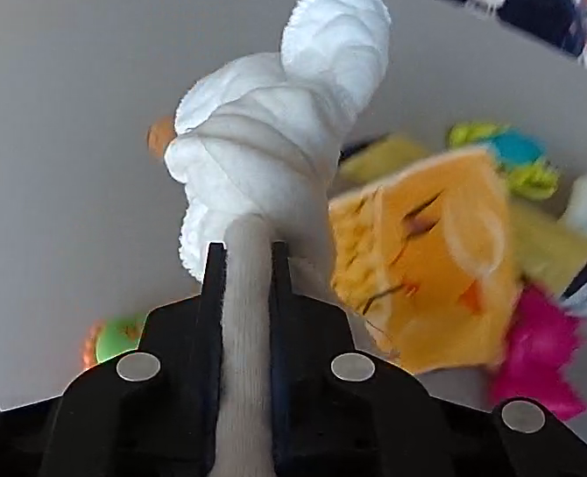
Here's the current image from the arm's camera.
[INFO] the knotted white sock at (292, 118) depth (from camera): 0.147 meters
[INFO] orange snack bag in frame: yes
